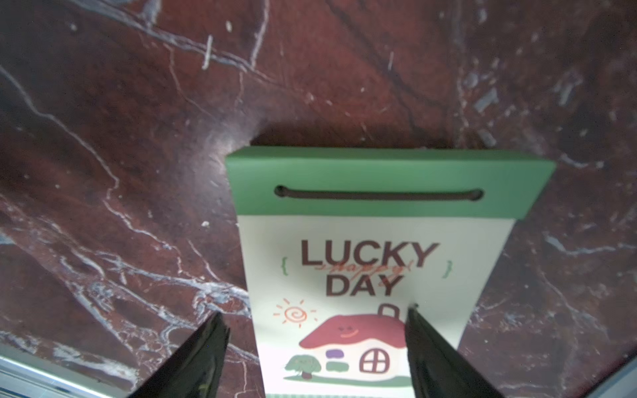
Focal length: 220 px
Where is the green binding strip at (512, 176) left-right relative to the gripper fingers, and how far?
That's 5.6 centimetres to the right.
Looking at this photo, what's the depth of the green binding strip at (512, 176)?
I'd estimate 6.4 centimetres.
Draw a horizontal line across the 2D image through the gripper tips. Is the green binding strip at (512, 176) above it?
Yes.
